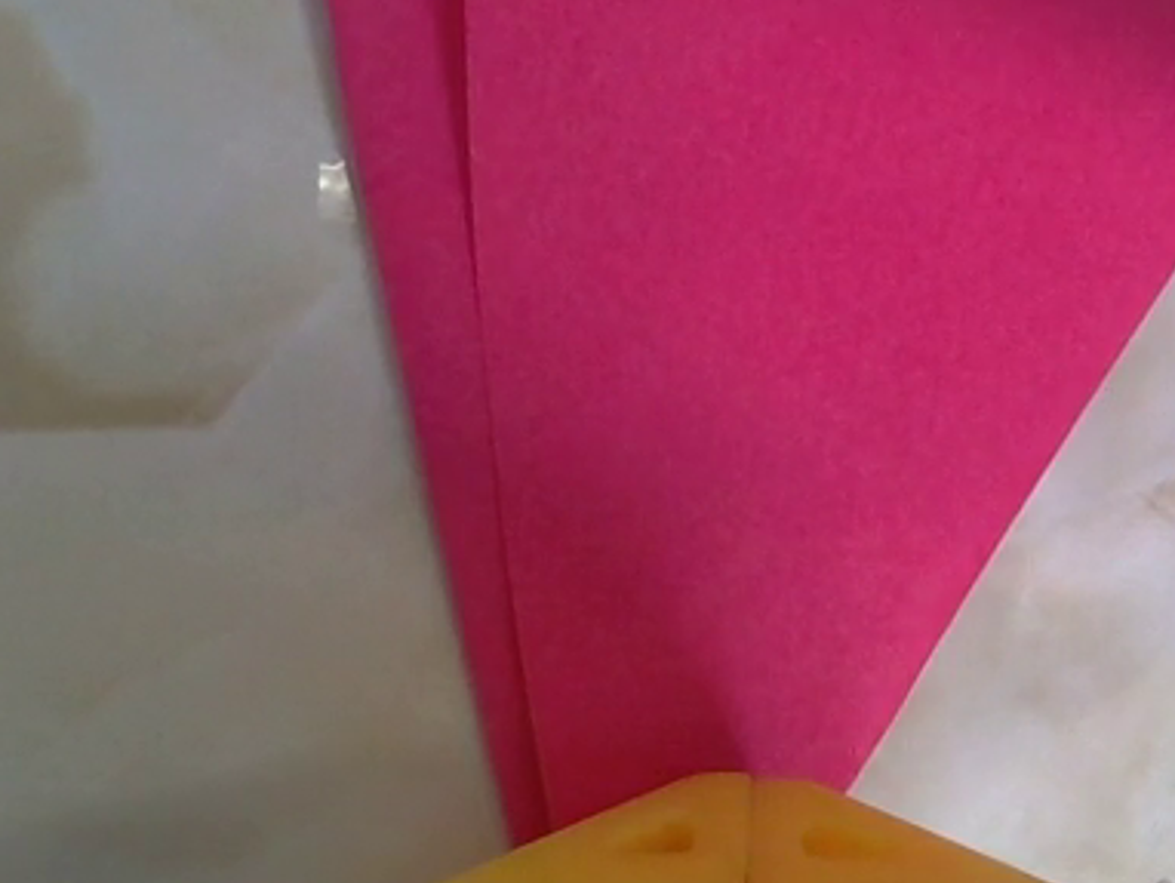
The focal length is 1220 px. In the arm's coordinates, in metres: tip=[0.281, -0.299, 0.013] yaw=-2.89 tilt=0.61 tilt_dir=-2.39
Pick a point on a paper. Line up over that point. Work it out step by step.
Paper: at (853, 266)
Going straight down, the gripper lands at: (736, 827)
Offset right in the picture ≈ 0.009 m
Offset up in the picture ≈ 0.044 m
Picture right, in the arm's axes = (cos(yaw), sin(yaw)) = (cos(-2.89), sin(-2.89)) = (-0.969, -0.249)
Picture up, in the arm's axes = (-sin(yaw), cos(yaw)) = (0.249, -0.969)
Move = offset right × picture right + offset up × picture up = 0.009 × (-0.969, -0.249) + 0.044 × (0.249, -0.969) = (0.002, -0.045) m
Goal = tip + move = (0.281, -0.299) + (0.002, -0.045) = (0.283, -0.344) m
Distance to move = √(0.002² + (-0.045)²) = 0.045 m
Lined up to begin with (within 0.02 m)? 0.045 ≥ 0.02, so no
